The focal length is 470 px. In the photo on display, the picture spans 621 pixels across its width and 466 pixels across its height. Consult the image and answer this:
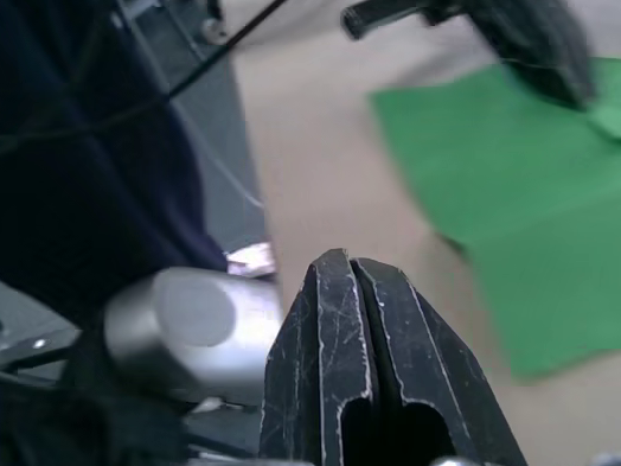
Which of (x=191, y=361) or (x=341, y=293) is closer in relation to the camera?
(x=341, y=293)

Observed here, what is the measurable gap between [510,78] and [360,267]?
17.7cm

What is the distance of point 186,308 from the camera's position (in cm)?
35.4

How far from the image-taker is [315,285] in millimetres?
75

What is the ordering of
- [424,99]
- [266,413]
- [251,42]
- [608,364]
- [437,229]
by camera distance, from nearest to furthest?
1. [266,413]
2. [608,364]
3. [437,229]
4. [424,99]
5. [251,42]

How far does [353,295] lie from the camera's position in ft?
0.242

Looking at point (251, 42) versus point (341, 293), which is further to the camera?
point (251, 42)

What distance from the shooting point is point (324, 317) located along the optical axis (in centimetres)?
6.8

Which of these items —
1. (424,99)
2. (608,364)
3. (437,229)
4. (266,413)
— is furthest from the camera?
(424,99)

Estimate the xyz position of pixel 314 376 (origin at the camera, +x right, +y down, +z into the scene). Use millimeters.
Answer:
(1, 19, 61)

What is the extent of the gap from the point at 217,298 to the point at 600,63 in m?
0.292

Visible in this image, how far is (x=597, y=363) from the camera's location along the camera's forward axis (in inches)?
5.26

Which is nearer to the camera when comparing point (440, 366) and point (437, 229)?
point (440, 366)

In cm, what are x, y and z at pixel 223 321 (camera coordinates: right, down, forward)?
(-6.7, 6.8, 35.9)

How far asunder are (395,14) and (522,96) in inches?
2.76

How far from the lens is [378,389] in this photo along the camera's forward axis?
6.1 centimetres

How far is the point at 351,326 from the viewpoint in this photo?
68 mm

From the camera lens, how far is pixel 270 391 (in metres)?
0.064

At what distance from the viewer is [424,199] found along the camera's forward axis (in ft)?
0.616

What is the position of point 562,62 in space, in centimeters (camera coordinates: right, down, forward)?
(9.8, -6.7, 17.4)

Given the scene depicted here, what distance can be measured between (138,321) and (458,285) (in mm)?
263

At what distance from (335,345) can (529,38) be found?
0.548 feet
